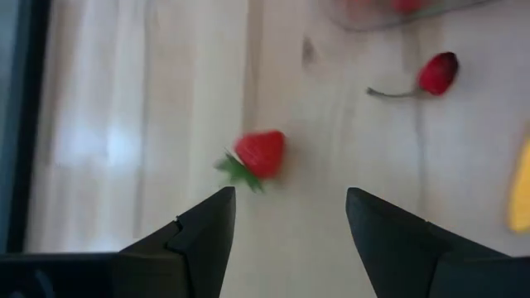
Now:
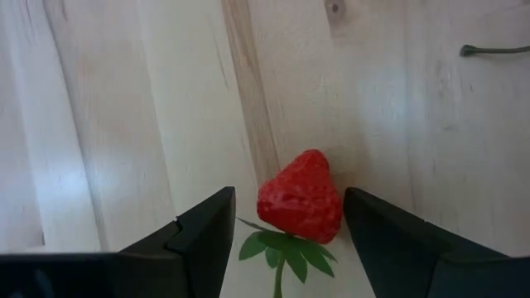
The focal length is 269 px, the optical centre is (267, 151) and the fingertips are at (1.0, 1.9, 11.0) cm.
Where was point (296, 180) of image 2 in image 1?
[261, 144]
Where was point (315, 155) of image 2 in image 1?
[277, 134]
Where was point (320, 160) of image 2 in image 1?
[278, 136]
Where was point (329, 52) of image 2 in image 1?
[299, 75]
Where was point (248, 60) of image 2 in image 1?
[254, 74]
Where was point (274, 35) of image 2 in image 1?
[271, 60]
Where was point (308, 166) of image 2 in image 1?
[271, 139]
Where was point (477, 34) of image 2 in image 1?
[379, 82]
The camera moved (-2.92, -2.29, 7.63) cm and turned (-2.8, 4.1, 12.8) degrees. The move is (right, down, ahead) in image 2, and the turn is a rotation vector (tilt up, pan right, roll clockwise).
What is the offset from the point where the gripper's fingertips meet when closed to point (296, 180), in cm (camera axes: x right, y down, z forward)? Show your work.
Match in image 1: (261, 144)
Lens distortion: small
Corrected for the turn = (261, 144) rotated by (2.8, -4.1, -12.8) degrees = (239, 135)
Parallax in x = 239 − 296 = -57 px
Pixels from centre = 239 − 267 = -28 px
Depth = (focal length × move right − pixels from centre × move ahead) / parallax = (269 × (-2.92) − (-28) × 7.63) / (-57) = (-785.48 − (-213.64)) / (-57) = -571.84 / (-57) = 10.0 cm
Right of the camera = (x − centre x) × depth / focal length = (296 − 267) × 10.0 / 269 = 1.1 cm
Down from the camera = (y − centre y) × depth / focal length = (180 − 151) × 10.0 / 269 = 1.1 cm
From the fingertips = (right, down, depth) − fingertips = (1.1, 1.1, 10.0) − (1.0, 1.9, 11.0) = (0.1, -0.8, -1.0) cm
Between the fingers? maybe
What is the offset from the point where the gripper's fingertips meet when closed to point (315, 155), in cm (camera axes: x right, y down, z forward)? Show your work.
Match in image 1: (277, 134)
Lens distortion: small
Corrected for the turn = (277, 134) rotated by (2.8, -4.1, -12.8) degrees = (252, 121)
Parallax in x = 252 − 315 = -63 px
Pixels from centre = 252 − 267 = -15 px
Depth = (focal length × move right − pixels from centre × move ahead) / parallax = (269 × (-2.92) − (-15) × 7.63) / (-63) = (-785.48 − (-114.45)) / (-63) = -671.03 / (-63) = 10.7 cm
Right of the camera = (x − centre x) × depth / focal length = (315 − 267) × 10.7 / 269 = 1.9 cm
Down from the camera = (y − centre y) × depth / focal length = (155 − 151) × 10.7 / 269 = 0.2 cm
From the fingertips = (right, down, depth) − fingertips = (1.9, 0.2, 10.7) − (1.0, 1.9, 11.0) = (0.9, -1.7, -0.3) cm
Between the fingers? maybe
